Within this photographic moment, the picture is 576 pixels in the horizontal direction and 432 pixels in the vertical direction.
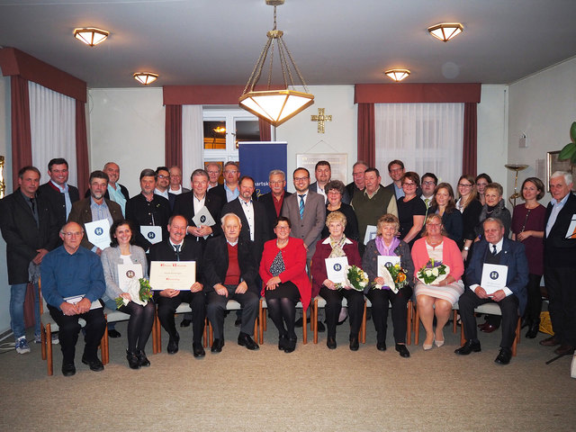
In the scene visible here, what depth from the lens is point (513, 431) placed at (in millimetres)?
3154

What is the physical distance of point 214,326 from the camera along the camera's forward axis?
15.5 ft

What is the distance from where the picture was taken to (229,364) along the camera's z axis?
14.3 ft

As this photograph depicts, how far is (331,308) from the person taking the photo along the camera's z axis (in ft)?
15.8

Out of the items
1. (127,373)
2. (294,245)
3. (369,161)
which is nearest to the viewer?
(127,373)

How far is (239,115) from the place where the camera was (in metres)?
8.98

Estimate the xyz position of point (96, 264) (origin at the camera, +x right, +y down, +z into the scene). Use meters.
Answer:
(-1.93, 0.49, 4.42)

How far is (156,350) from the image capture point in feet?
15.4

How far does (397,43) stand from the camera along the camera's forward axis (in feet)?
19.0

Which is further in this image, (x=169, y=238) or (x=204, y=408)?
(x=169, y=238)

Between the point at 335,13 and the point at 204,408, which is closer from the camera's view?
the point at 204,408

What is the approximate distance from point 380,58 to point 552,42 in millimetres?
2232

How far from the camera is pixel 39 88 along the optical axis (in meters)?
6.64

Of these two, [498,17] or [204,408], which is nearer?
[204,408]

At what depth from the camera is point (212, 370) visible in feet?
13.9

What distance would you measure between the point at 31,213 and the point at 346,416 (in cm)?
397

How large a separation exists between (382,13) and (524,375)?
3.92 metres

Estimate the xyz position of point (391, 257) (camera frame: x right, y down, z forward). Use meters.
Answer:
(1.14, 0.46, 4.84)

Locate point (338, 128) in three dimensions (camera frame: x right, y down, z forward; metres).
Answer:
(0.99, -1.71, 8.52)

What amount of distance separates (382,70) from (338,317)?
4.26 metres

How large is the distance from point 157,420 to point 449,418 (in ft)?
7.25

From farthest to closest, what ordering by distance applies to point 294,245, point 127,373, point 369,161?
point 369,161, point 294,245, point 127,373

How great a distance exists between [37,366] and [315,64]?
17.8ft
